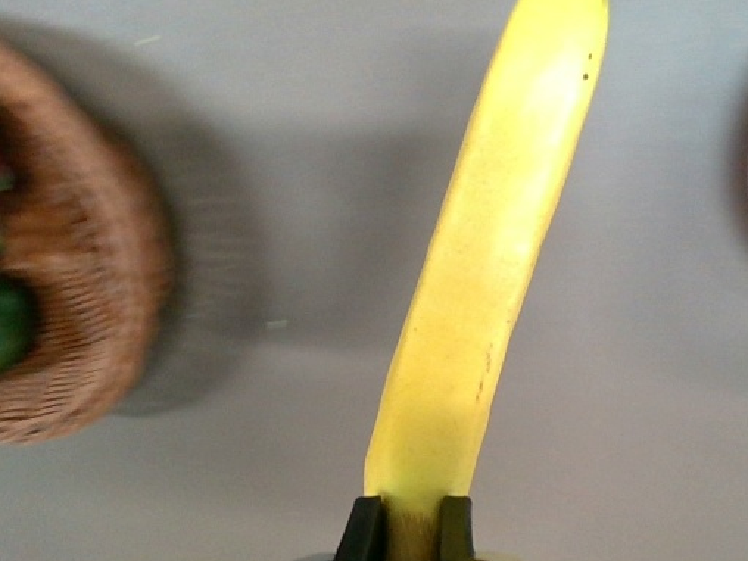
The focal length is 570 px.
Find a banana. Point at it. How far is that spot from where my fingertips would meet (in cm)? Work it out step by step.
Where the fingertips would meet: pixel (412, 527), depth ≈ 16.4 cm
Banana: pixel (510, 174), depth ≈ 15.4 cm
Ahead = object depth − fingertip depth = 15.4 − 16.4 = -1.0 cm
Right of the fingertips ≈ 2.7 cm
Down from the fingertips ≈ -9.9 cm
Distance = √(ahead² + right² + down²) = √((-1.0)² + 2.7² + (-9.9)²) = 10.3 cm
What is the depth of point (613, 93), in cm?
30.0
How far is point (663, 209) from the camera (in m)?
0.319
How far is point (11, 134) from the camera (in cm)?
32.3
